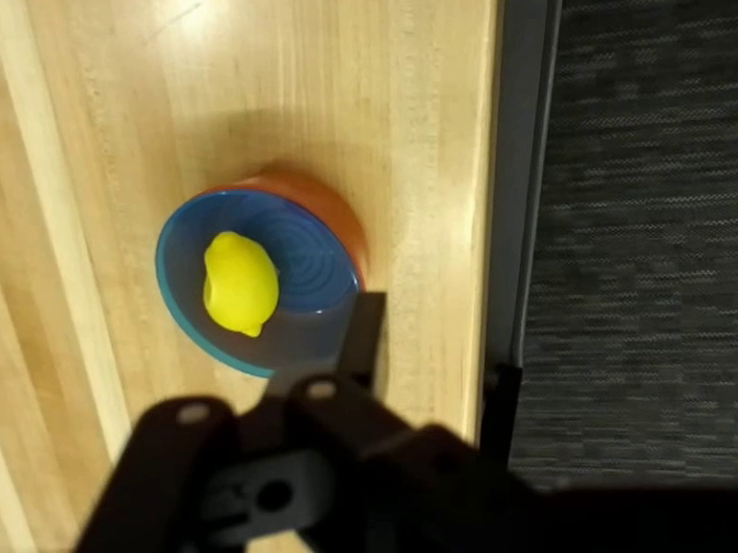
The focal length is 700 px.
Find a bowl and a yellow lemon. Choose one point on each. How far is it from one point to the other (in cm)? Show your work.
Bowl: at (308, 260), depth ≈ 39.0 cm
Yellow lemon: at (241, 284), depth ≈ 37.6 cm
Gap in the image plane ≈ 3.5 cm
Depth gap = 39.0 - 37.6 = 1.4 cm
Total distance = √(gap in the image plane² + depth gap²) = √(3.5² + 1.4²) = 3.8 cm
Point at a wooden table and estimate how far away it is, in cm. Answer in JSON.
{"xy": [432, 107], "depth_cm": 36.8}
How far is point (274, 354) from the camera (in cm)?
39.7
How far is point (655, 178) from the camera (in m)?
1.43
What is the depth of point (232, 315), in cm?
38.3
